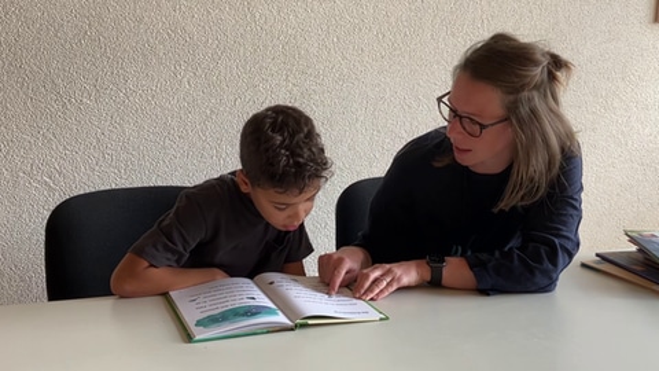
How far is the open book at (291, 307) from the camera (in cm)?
118.5
